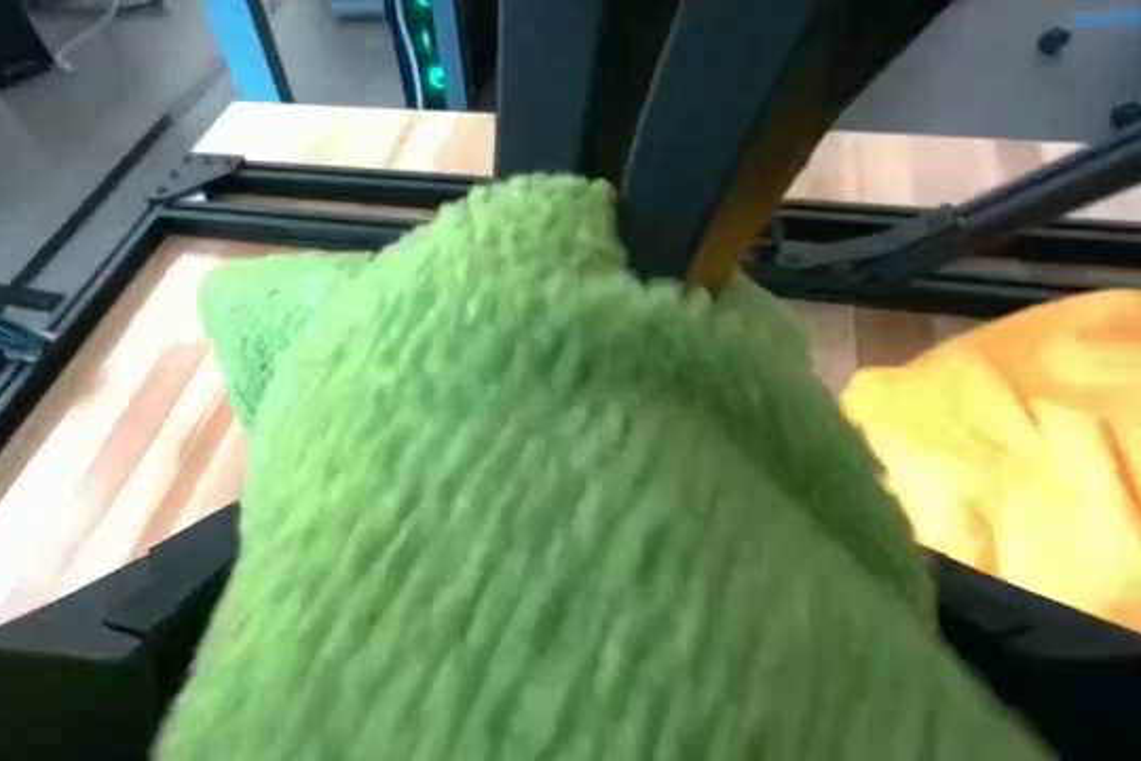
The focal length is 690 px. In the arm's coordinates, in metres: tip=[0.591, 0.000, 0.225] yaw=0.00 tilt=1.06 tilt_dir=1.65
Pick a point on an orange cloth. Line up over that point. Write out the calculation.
Orange cloth: at (1000, 423)
Going straight down, the gripper lands at: (535, 506)
Offset right in the picture ≈ 0.212 m
Offset up in the picture ≈ 0.135 m
Picture right, in the arm's axes = (cos(yaw), sin(yaw)) = (cos(0.00), sin(0.00)) = (1.000, 0.000)
Picture up, in the arm's axes = (-sin(yaw), cos(yaw)) = (0.000, 1.000)
Move = offset right · picture right + offset up · picture up = 0.212 · (1.000, 0.000) + 0.135 · (0.000, 1.000) = (0.212, 0.135) m
Target = tip + move = (0.591, 0.000) + (0.212, 0.135) = (0.803, 0.135) m
Length of the move = √(0.212² + 0.135²) = 0.251 m
Lined up before the move (within 0.02 m)? 0.251 ≥ 0.02, so no
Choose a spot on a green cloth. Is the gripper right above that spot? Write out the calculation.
Green cloth: at (582, 563)
Going straight down, the gripper lands at: (535, 506)
Offset right in the picture ≈ 0.005 m
Offset up in the picture ≈ -0.035 m
Picture right, in the arm's axes = (cos(yaw), sin(yaw)) = (cos(0.00), sin(0.00)) = (1.000, 0.000)
Picture up, in the arm's axes = (-sin(yaw), cos(yaw)) = (0.000, 1.000)
Move = offset right · picture right + offset up · picture up = 0.005 · (1.000, 0.000) + (-0.035) · (0.000, 1.000) = (0.005, -0.035) m
Target = tip + move = (0.591, 0.000) + (0.005, -0.035) = (0.596, -0.035) m
Length of the move = √(0.005² + (-0.035)²) = 0.035 m
Lined up (within 0.02 m)? 0.035 ≥ 0.02, so no
